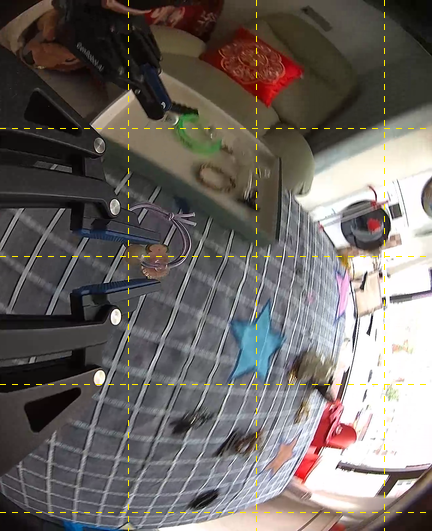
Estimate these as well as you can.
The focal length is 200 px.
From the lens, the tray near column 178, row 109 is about 26.3 cm away.
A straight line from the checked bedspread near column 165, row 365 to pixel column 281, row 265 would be 24.7 cm long.
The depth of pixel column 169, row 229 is 22.9 cm.
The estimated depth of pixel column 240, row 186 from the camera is 29.2 cm.
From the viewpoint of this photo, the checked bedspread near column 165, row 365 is 19.6 cm away.
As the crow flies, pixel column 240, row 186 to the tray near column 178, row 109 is 16.4 cm.
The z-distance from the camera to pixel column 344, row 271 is 54.0 cm.
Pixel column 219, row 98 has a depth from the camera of 50.7 cm.
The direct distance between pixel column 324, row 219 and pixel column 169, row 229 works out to 130.7 cm.
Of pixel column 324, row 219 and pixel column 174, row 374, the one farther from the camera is pixel column 324, row 219.
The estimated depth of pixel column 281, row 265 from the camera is 33.6 cm.
